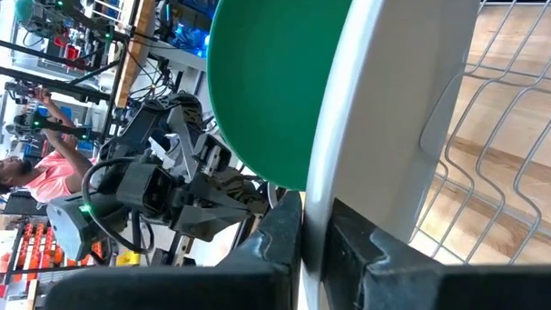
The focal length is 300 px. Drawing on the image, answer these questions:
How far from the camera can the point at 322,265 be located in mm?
88

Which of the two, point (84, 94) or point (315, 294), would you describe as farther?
point (84, 94)

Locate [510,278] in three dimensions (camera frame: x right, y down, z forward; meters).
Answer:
(0.027, 0.014, 0.034)

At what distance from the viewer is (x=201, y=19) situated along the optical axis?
2.297 m

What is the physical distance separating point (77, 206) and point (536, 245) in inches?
18.32

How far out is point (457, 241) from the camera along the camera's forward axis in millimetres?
298

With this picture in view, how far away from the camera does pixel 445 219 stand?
12.27 inches

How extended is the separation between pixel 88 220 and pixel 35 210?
3231 millimetres

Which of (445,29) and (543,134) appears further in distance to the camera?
(543,134)

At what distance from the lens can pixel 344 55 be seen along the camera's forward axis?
79 mm

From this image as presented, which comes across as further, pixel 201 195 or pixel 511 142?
pixel 201 195

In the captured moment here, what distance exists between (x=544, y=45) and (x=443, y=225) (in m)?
0.196

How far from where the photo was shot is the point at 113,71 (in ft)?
5.758

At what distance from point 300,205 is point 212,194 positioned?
0.289 metres

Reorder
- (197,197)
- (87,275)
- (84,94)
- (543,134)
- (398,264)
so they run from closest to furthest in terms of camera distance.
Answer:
(87,275)
(398,264)
(543,134)
(197,197)
(84,94)

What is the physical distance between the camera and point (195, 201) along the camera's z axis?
0.352 m

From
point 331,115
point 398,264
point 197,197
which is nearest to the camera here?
point 398,264

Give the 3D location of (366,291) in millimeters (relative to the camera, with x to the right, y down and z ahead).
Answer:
(19, 28, 60)

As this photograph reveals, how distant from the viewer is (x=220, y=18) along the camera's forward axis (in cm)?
22.4

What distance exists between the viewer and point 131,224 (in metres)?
0.359

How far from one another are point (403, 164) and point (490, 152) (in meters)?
0.180

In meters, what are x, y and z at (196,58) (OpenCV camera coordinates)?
(-0.508, -0.621, 1.897)

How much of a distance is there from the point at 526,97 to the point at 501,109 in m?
0.021
